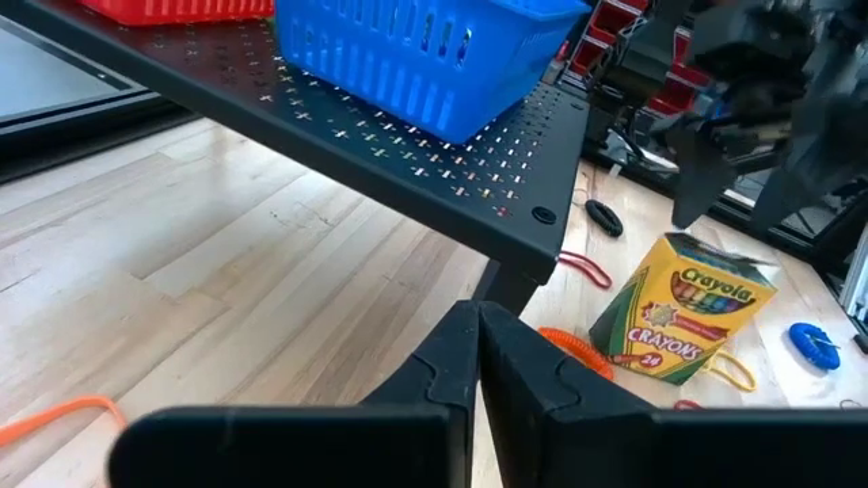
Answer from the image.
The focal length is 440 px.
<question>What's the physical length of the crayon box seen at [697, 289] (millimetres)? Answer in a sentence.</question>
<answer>The overall length of the crayon box seen at [697, 289] works out to 102 mm.</answer>
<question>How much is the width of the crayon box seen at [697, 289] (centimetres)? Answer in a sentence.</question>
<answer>In reality, the crayon box seen at [697, 289] is 7.2 cm wide.</answer>
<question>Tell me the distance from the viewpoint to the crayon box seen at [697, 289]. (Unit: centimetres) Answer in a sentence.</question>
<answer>From where the picture was taken, the crayon box seen at [697, 289] is about 27.0 cm away.</answer>
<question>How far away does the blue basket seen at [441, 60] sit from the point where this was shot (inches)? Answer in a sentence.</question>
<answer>The estimated depth of the blue basket seen at [441, 60] from the camera is 6.1 in.</answer>
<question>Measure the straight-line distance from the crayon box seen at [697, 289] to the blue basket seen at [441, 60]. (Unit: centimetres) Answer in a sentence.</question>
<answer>The distance of the crayon box seen at [697, 289] from the blue basket seen at [441, 60] is about 21.7 cm.</answer>
